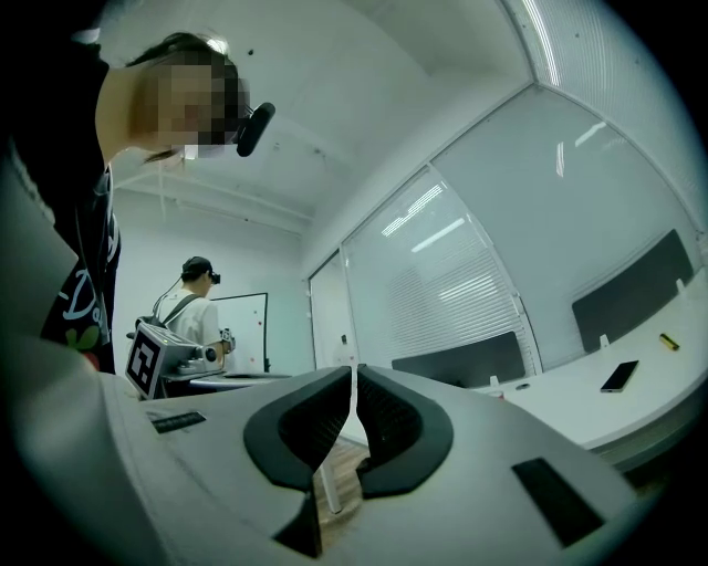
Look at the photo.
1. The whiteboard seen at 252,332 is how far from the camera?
around 1.22 m
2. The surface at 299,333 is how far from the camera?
around 2.13 m
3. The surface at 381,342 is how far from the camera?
around 1.28 m
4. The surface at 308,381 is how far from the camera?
around 0.08 m
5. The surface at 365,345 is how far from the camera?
around 1.40 m
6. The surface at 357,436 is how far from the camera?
around 0.51 m
